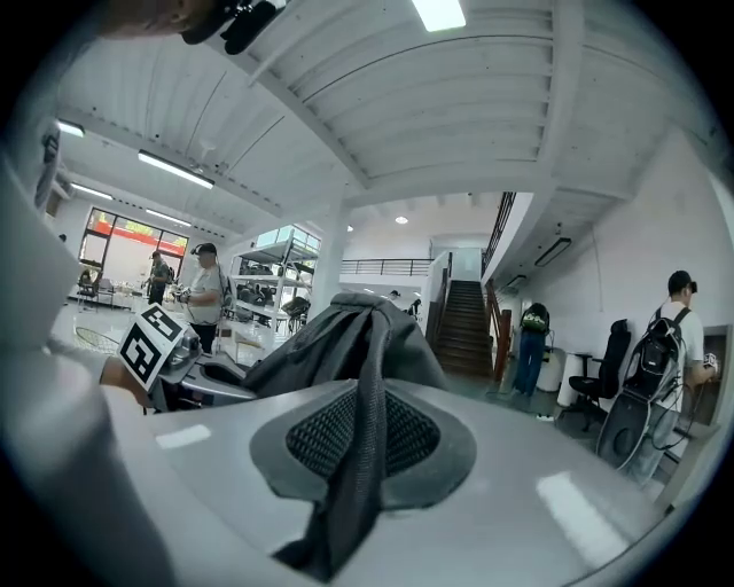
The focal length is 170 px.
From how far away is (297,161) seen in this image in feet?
5.709

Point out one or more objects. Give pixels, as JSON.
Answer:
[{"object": "backpack", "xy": [343, 326]}]

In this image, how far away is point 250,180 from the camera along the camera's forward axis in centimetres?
209.1

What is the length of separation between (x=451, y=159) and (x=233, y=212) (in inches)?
167.48

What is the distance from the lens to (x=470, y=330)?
385.1cm

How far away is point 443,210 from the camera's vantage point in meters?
6.733

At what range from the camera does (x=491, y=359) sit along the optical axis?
293.4 cm

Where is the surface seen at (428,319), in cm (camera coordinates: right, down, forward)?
(119.2, 51.1, 321.7)

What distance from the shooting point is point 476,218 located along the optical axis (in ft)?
20.110

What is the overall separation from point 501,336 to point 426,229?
580.4 cm

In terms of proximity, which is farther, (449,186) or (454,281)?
(454,281)

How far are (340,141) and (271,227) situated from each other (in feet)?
8.298

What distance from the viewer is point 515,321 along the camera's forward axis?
15.718 feet

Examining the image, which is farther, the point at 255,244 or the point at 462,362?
the point at 255,244

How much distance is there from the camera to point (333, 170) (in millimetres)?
1890

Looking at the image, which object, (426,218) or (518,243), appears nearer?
(518,243)

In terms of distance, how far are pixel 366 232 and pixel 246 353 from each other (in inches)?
293.26

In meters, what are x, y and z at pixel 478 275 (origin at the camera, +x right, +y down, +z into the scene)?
(4.836, -0.745, 6.687)
